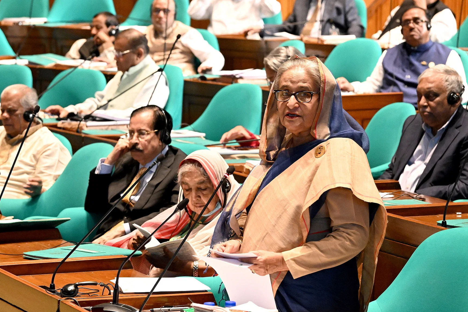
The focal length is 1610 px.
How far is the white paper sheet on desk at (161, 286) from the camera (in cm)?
443.4
